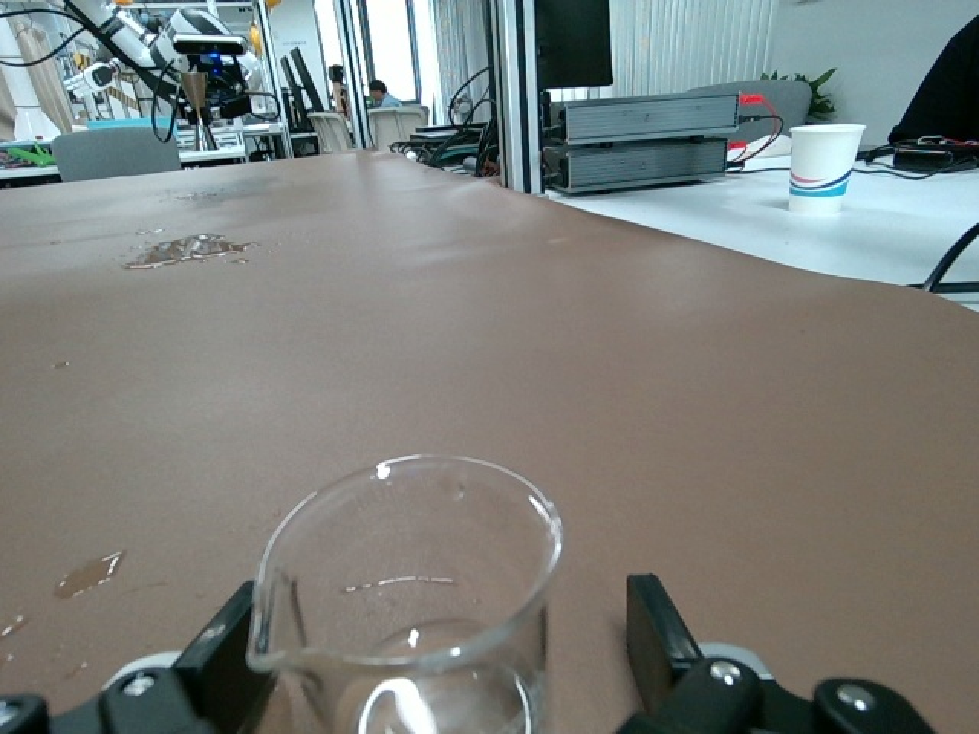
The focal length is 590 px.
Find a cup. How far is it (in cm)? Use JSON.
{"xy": [406, 574], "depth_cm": 17.7}
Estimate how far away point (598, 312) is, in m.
0.368
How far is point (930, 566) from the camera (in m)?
0.165
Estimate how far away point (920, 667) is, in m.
0.138
